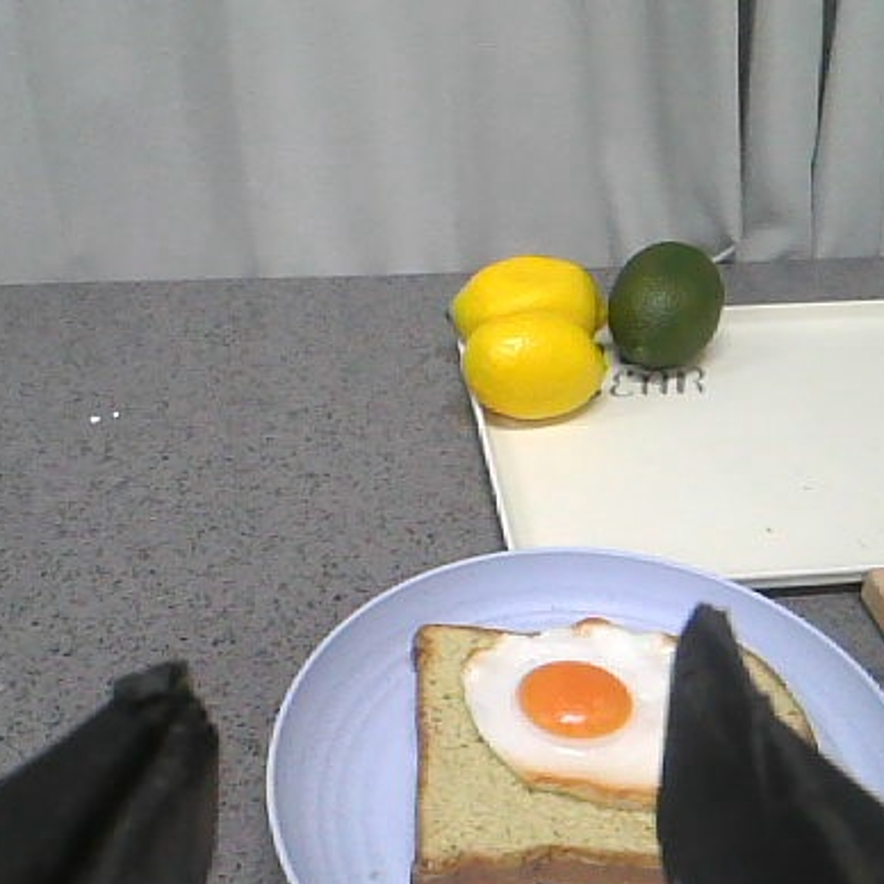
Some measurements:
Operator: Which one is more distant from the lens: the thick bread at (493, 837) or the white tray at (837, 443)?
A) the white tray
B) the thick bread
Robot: A
